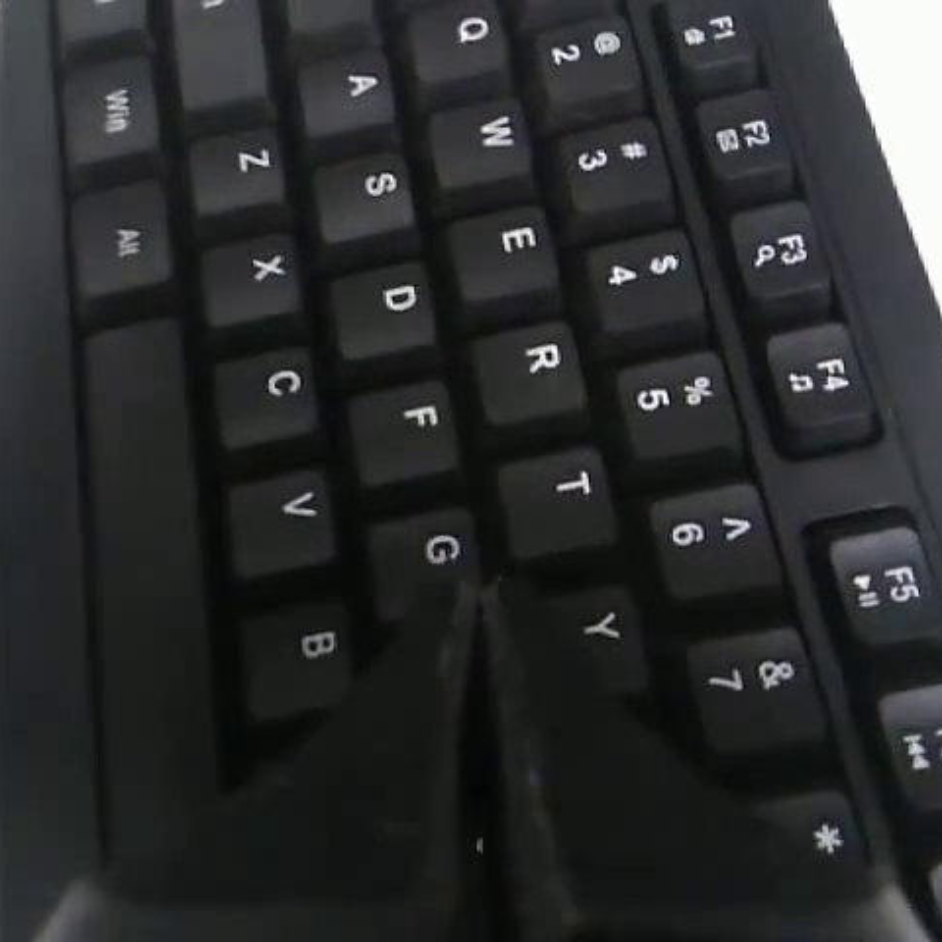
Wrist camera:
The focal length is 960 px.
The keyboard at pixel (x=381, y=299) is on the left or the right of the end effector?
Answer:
Left.
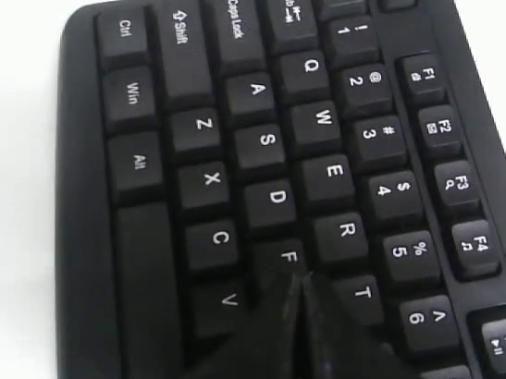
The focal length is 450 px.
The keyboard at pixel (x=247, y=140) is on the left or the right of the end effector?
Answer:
Left.
